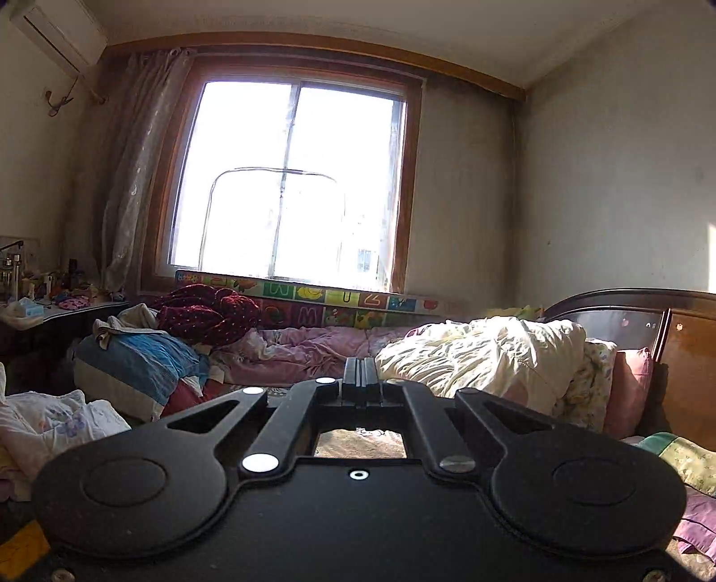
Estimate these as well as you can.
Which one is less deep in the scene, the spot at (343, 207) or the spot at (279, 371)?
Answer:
The spot at (343, 207) and the spot at (279, 371) differ in depth, and the closer of them is the spot at (279, 371).
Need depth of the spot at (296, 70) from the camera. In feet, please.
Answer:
In camera coordinates, the spot at (296, 70) has a depth of 5.7 ft.
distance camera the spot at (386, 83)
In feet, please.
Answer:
From where the picture was taken, the spot at (386, 83) is about 6.0 ft away.
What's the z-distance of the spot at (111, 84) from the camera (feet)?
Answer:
In camera coordinates, the spot at (111, 84) has a depth of 4.6 ft.
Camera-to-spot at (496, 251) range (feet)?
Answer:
The z-distance from the camera to the spot at (496, 251) is 6.5 ft.
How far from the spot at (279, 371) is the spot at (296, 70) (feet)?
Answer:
The actual distance between the spot at (296, 70) and the spot at (279, 371) is close to 5.7 ft.
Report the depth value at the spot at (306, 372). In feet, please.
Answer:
Judging by eye, the spot at (306, 372) is 4.5 ft from the camera.
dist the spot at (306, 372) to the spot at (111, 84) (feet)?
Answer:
The straight-line distance between the spot at (306, 372) and the spot at (111, 84) is 7.2 ft.
